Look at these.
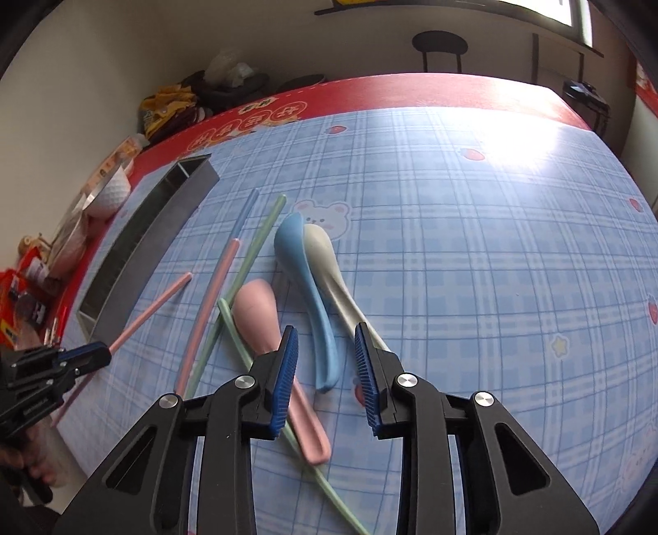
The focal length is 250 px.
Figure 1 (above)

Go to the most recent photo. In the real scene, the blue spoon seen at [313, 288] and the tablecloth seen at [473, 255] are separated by 12.1 cm, point to point.
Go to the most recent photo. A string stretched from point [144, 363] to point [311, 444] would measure 18.8 cm.
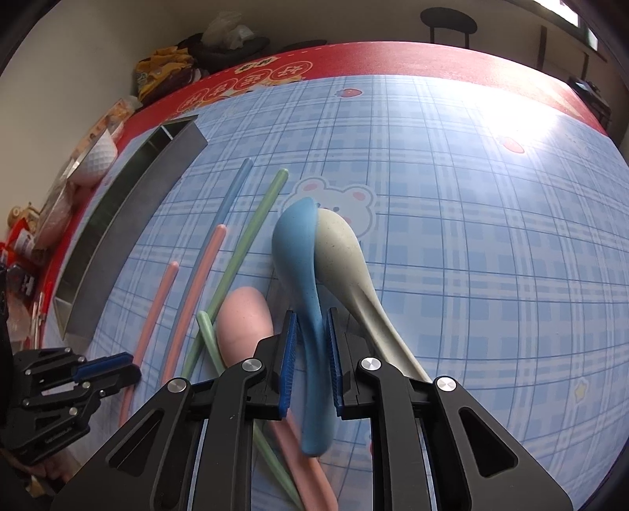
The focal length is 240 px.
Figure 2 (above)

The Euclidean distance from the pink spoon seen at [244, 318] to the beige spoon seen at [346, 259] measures 6.1 cm.
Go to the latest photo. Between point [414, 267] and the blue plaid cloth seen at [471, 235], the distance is 4.6 cm.
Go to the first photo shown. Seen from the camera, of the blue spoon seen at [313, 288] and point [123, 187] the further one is point [123, 187].
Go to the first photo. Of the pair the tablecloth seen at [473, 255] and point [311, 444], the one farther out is the tablecloth seen at [473, 255].
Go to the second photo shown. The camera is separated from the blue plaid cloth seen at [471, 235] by 12.6 cm.
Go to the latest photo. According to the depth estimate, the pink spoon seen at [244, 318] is 12.3 cm from the camera.
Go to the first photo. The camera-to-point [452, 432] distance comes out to 6.3 cm.
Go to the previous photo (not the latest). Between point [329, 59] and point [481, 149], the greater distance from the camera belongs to point [329, 59].
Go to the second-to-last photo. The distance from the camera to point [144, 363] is 19.6 cm.
